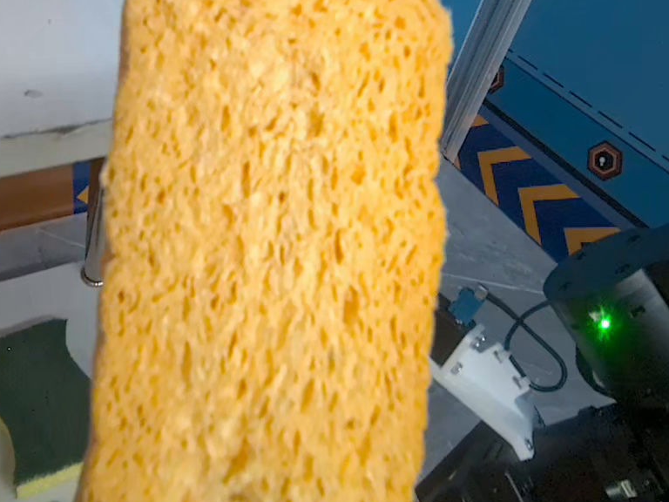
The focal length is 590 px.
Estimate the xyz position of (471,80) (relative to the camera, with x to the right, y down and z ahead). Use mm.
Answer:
(193, -240, 903)

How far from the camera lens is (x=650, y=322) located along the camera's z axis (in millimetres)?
285

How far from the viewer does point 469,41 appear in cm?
87.6

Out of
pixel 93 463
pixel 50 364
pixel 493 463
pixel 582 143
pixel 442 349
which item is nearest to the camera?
pixel 93 463

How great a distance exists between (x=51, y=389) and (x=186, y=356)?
0.377 meters

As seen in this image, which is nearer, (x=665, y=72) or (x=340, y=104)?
(x=340, y=104)

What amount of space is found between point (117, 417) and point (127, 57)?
1.92 inches

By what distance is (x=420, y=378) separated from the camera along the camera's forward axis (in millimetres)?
87

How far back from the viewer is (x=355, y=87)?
0.084 m

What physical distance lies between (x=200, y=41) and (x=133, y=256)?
0.031 meters

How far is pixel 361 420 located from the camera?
0.081 metres

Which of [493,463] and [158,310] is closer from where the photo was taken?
[158,310]

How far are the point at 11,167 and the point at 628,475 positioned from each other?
307mm

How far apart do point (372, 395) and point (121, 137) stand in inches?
1.93

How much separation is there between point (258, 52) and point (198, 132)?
1.4 centimetres

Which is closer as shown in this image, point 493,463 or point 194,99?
point 194,99

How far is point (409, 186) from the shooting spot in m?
0.086

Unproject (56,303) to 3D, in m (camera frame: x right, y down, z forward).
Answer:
(-0.240, 0.042, 0.471)

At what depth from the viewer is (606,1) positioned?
2.479ft

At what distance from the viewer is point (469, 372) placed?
35.7cm

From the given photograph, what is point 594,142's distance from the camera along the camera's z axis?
812 mm

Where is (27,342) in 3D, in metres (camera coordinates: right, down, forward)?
(-0.234, 0.064, 0.415)

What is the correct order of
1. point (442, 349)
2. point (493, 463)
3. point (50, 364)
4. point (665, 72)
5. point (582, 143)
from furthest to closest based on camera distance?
point (582, 143) > point (665, 72) > point (50, 364) > point (442, 349) > point (493, 463)
